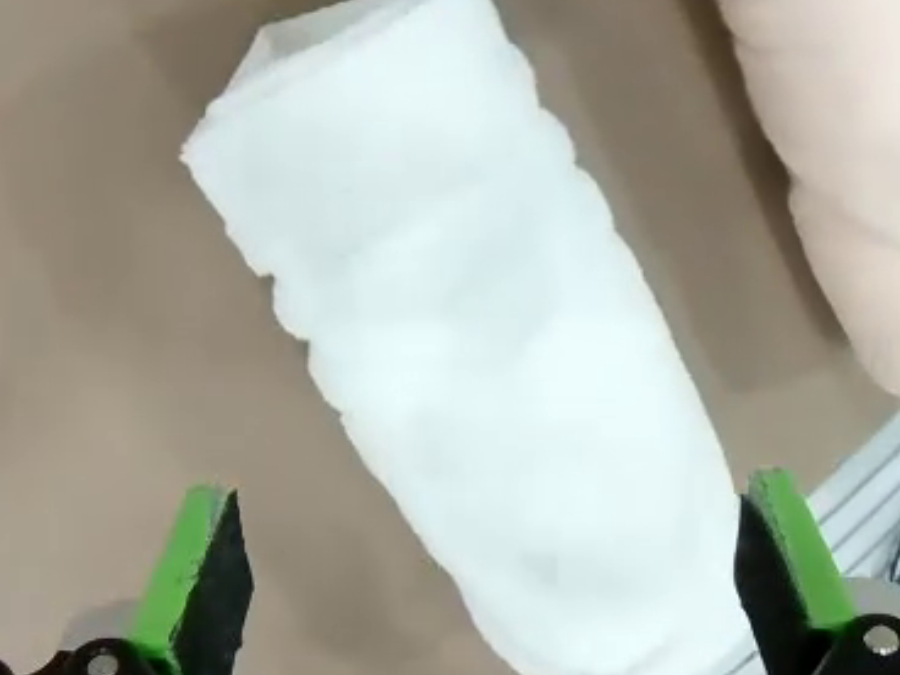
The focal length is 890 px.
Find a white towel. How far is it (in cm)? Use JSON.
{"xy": [385, 167], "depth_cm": 18.7}
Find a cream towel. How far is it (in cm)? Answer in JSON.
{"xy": [862, 42], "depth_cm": 23.5}
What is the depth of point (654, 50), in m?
0.276
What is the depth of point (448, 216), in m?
0.193
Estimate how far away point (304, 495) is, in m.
0.260
